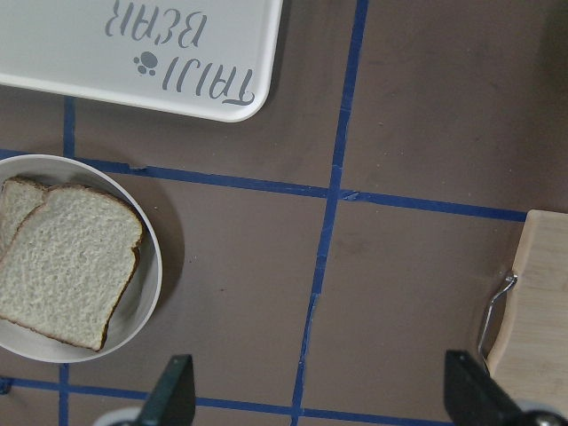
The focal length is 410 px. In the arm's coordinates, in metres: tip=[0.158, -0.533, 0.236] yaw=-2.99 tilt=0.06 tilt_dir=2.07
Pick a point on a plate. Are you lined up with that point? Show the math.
Plate: pixel (48, 169)
Spot straight below the gripper: (294, 233)
Offset right in the picture ~ -0.217 m
Offset up in the picture ~ 0.068 m
Picture right, in the arm's axes = (cos(yaw), sin(yaw)) = (cos(-2.99), sin(-2.99)) = (-0.989, -0.151)
Picture up, in the arm's axes = (-sin(yaw), cos(yaw)) = (0.151, -0.989)
Move = offset right * picture right + offset up * picture up = -0.217 * (-0.989, -0.151) + 0.068 * (0.151, -0.989) = (0.225, -0.034) m
New position = tip + move = (0.158, -0.533) + (0.225, -0.034) = (0.383, -0.567) m
Distance to move = sqrt(0.225**2 + (-0.034)**2) = 0.228 m
Lined up (within 0.02 m)? 0.228 >= 0.02, so no
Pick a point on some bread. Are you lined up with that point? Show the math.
Bread: pixel (69, 261)
Spot straight below the gripper: (294, 233)
Offset right in the picture ~ -0.197 m
Offset up in the picture ~ -0.011 m
Picture right, in the arm's axes = (cos(yaw), sin(yaw)) = (cos(-2.99), sin(-2.99)) = (-0.989, -0.151)
Picture up, in the arm's axes = (-sin(yaw), cos(yaw)) = (0.151, -0.989)
Move = offset right * picture right + offset up * picture up = -0.197 * (-0.989, -0.151) + (-0.011) * (0.151, -0.989) = (0.193, 0.041) m
New position = tip + move = (0.158, -0.533) + (0.193, 0.041) = (0.351, -0.492) m
Distance to move = sqrt(0.193**2 + 0.041**2) = 0.197 m
Lined up (within 0.02 m)? 0.197 >= 0.02, so no
